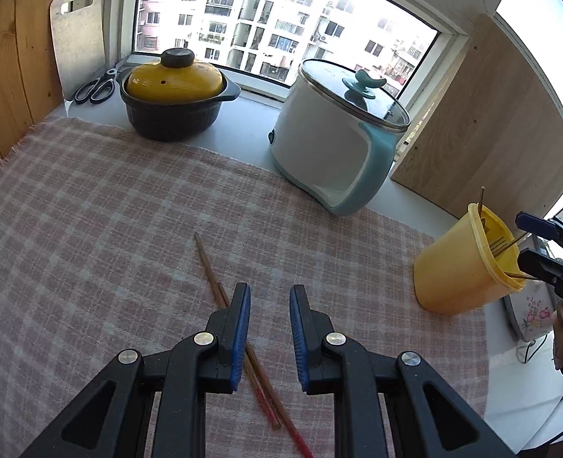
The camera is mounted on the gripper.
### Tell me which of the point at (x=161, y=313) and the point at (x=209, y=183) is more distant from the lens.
point at (x=209, y=183)

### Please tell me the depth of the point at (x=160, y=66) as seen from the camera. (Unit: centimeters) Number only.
26

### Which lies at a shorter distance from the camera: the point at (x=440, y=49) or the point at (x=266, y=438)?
point at (x=266, y=438)

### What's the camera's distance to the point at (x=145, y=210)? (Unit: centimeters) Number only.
26

